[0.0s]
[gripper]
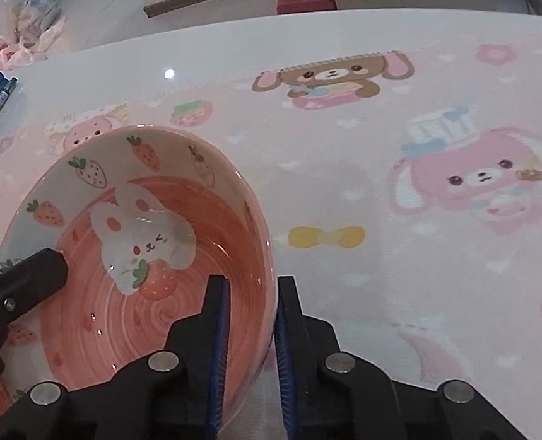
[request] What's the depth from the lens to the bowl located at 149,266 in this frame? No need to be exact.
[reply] Estimated at 7 in.
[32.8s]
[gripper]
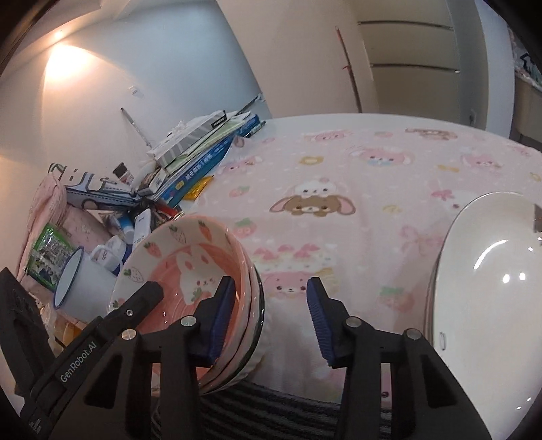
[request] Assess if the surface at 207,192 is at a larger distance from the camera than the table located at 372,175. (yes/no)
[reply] yes
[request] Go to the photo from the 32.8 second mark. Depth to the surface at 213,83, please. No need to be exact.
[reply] Maybe 97 in.
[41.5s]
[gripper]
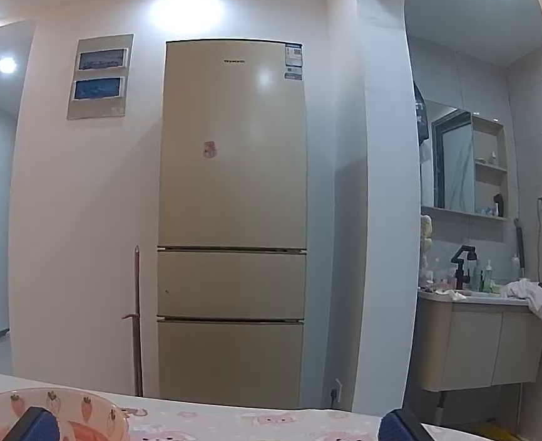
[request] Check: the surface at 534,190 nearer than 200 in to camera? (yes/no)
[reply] yes
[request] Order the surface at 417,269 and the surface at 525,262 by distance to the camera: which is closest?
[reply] The surface at 417,269, it seems.
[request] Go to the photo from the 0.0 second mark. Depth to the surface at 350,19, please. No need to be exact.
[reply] 9 in from the camera.
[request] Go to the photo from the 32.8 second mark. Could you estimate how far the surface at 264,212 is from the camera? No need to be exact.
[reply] It's roughly 10 in from the lens.
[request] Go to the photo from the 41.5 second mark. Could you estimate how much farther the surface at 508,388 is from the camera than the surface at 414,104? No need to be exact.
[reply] I'd say 13 in.
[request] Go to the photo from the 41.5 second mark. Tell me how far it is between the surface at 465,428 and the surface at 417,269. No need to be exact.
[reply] They're about 48 in apart.
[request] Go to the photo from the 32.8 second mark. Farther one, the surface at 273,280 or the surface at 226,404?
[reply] The more distant is the surface at 273,280.
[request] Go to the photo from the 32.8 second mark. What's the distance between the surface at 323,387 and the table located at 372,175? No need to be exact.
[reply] Estimated: 9 in.
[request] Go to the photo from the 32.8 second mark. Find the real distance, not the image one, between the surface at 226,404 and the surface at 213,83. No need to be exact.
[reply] I get 133 in.
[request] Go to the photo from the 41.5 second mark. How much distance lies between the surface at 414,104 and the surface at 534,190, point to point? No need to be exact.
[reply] Estimated: 42 in.
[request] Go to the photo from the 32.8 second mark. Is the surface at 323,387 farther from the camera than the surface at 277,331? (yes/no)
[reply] no
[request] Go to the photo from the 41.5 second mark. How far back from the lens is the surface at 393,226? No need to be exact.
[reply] I'd say 58 in.
